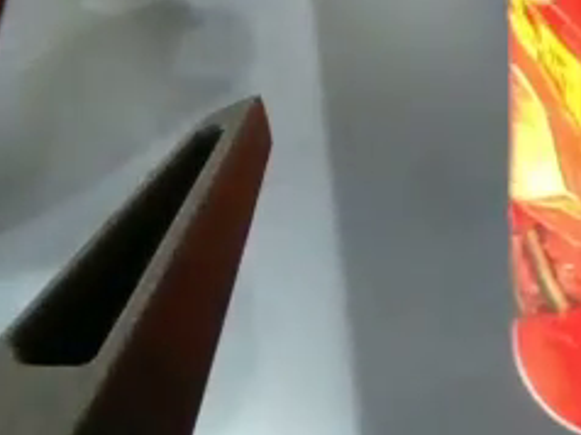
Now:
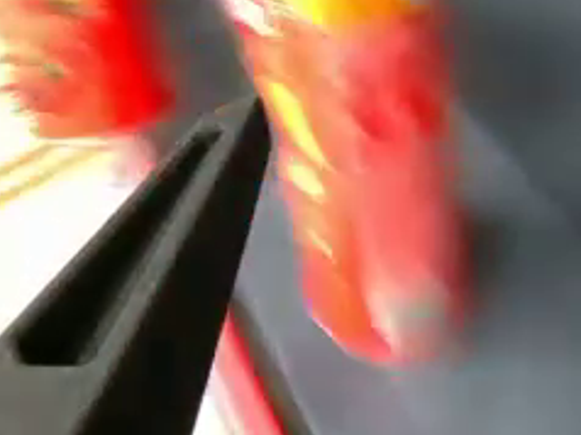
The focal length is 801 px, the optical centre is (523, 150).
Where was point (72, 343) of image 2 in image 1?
on the gripper
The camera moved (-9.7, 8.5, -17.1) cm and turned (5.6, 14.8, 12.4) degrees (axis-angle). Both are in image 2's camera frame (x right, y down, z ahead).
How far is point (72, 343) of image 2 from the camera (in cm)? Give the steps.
Match in image 1: it moves with the camera, so can't triangulate
Depth ~ 8.2 cm
